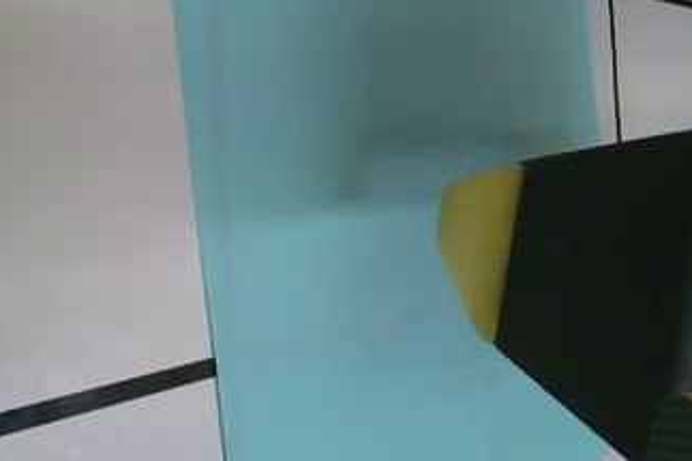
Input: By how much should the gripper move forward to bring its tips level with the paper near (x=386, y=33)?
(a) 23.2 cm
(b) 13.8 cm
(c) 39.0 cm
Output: b
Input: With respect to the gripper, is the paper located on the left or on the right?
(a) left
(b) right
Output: b
